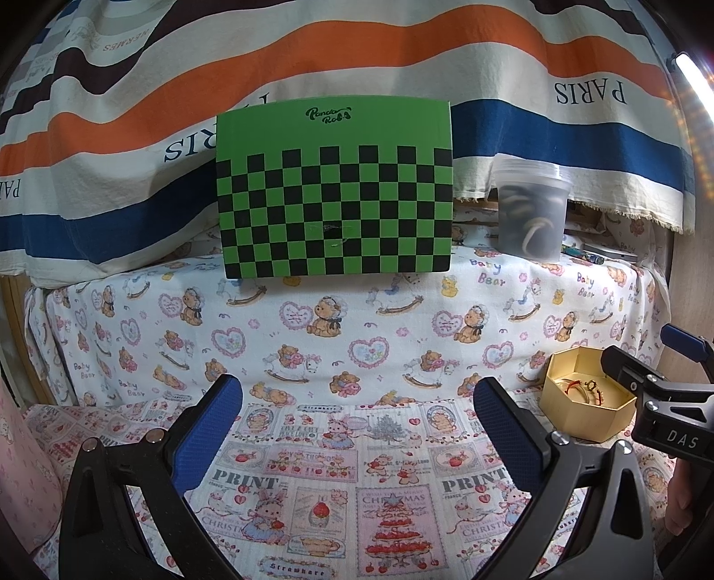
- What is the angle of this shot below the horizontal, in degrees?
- 16°
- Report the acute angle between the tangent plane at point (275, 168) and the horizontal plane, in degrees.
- 87°
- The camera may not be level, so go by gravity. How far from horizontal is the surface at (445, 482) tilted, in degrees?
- 0°
